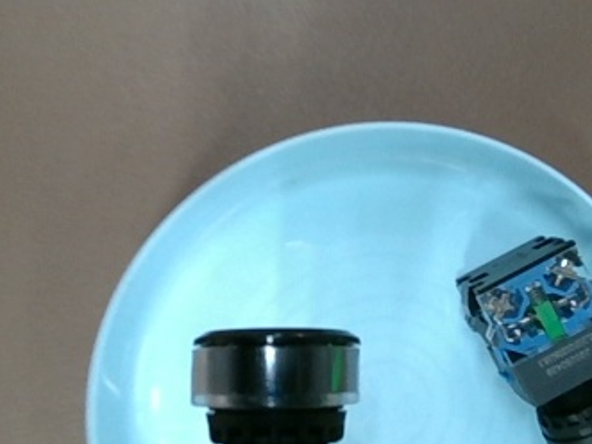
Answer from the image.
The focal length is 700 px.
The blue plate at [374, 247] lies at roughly 22.3 centimetres from the camera.
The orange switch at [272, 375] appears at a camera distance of 13.3 centimetres.
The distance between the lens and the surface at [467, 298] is 21.0 centimetres.
